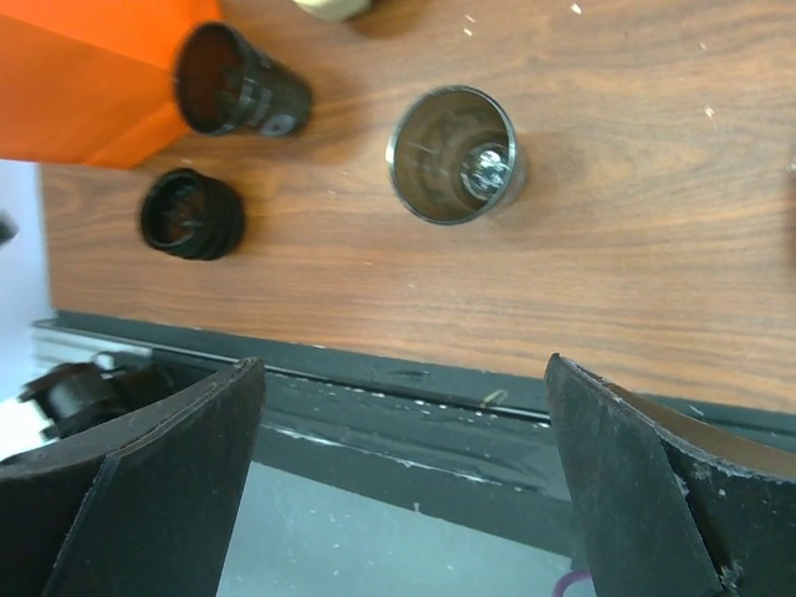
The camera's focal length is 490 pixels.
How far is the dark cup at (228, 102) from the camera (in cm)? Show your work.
True size ≈ 8.3 cm
Opposite edges: (206, 133), (265, 54)
Apparent size = sqrt((265 - 206)^2 + (133 - 54)^2) = 99 px
Distance from the camera = focal length * true size / apparent size = 490 * 8.3 / 99 = 41.1 cm
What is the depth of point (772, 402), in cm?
33.7
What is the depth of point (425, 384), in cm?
45.8
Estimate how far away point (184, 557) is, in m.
0.096
